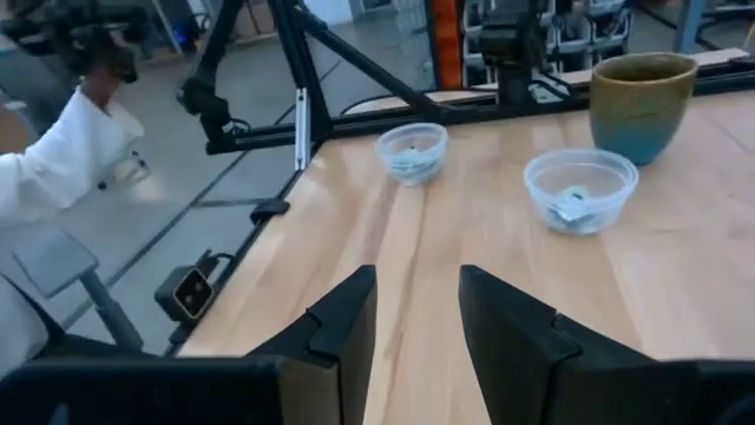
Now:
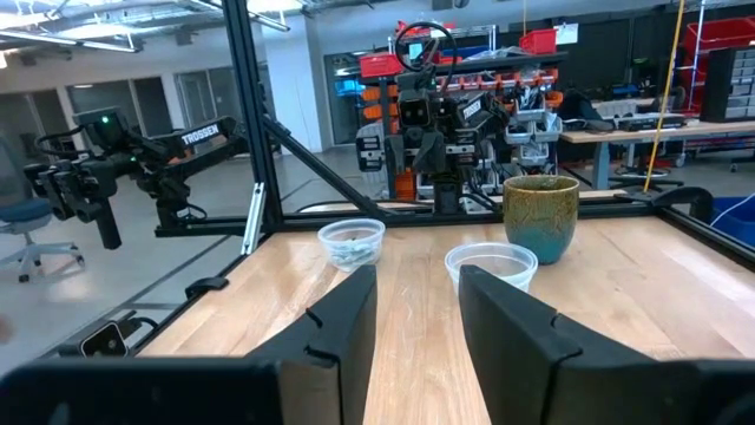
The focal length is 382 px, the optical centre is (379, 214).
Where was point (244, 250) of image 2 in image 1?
[298, 166]
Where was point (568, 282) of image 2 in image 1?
[667, 187]
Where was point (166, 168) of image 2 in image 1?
[199, 81]
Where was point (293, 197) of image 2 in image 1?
[328, 82]
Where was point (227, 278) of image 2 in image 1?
[286, 200]
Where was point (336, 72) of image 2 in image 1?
out of view
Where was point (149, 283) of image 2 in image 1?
[210, 181]
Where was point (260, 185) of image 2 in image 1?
[302, 91]
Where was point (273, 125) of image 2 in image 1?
[305, 18]
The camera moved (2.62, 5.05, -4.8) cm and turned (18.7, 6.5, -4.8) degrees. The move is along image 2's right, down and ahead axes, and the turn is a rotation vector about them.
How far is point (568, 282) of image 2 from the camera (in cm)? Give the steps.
In image 1: (667, 187)
Lens distortion: small
With the camera's turn undone = (667, 187) rotated by (-18.7, -6.5, 4.8) degrees = (610, 333)
Shift in y = 333 - 282 = 51 px
Pixels from centre = 333 - 214 = 119 px
Depth = (focal length * move down - pixels from centre * move ahead) / shift = (382 * 5.05 - 119 * (-4.8)) / 51 = (1929.1 - (-571.2)) / 51 = 2500.3 / 51 = 49.0 cm
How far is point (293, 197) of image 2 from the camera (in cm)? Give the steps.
In image 1: (328, 82)
Lens distortion: small
With the camera's turn undone = (328, 82) rotated by (-18.7, -6.5, 4.8) degrees = (293, 205)
Shift in y = 205 - 197 = 8 px, too small to triangulate
Depth: about 387.6 cm
